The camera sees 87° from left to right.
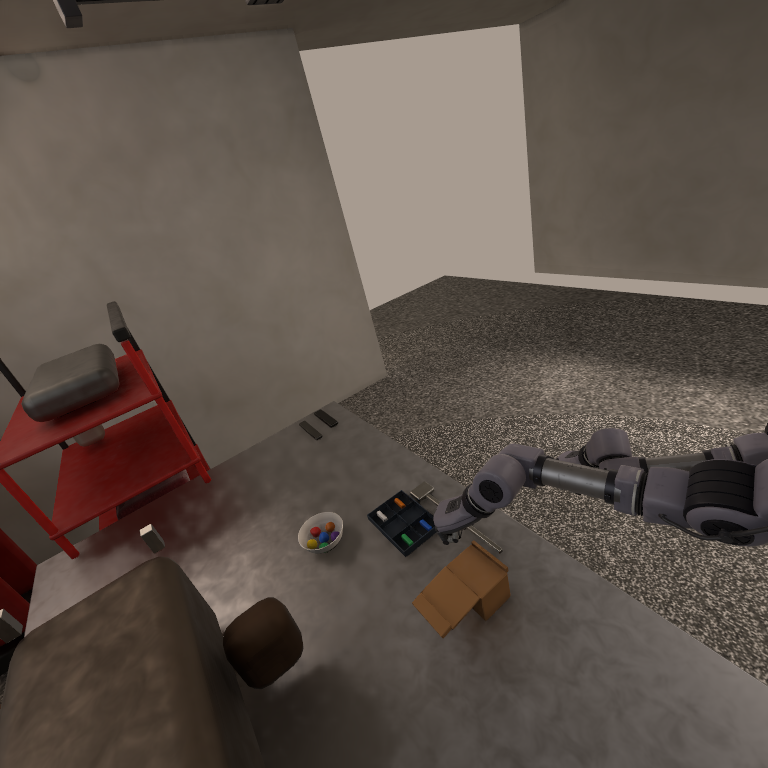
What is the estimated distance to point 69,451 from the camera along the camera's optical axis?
218.9 cm

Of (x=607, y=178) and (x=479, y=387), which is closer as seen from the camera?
(x=479, y=387)

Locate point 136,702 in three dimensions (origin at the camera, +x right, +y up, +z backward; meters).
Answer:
(-0.454, -0.584, -0.738)

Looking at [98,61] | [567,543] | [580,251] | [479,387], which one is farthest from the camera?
[580,251]

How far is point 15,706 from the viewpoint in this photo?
2.586ft

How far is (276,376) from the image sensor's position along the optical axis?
11.429ft

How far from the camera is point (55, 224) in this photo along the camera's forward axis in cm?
241.7

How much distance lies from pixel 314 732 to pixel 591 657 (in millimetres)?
657

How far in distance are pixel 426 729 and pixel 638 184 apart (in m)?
5.19

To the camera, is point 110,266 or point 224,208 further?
point 224,208

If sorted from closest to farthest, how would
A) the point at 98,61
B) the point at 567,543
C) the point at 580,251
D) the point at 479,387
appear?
the point at 567,543 → the point at 98,61 → the point at 479,387 → the point at 580,251

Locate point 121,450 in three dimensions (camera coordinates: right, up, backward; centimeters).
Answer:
(-133.9, -33.9, -205.1)

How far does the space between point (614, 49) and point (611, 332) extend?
279.2 cm

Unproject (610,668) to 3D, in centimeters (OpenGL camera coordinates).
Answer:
(50.3, -63.1, -89.2)

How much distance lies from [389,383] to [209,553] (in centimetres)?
270.1

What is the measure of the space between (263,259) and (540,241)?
4.05m

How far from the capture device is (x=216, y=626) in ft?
3.64

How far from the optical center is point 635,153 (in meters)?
4.19

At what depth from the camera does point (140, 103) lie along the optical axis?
2485 mm

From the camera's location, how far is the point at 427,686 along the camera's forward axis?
94.7 cm

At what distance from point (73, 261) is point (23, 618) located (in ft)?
6.84

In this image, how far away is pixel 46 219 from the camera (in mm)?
2389

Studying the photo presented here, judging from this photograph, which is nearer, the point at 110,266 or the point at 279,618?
the point at 279,618
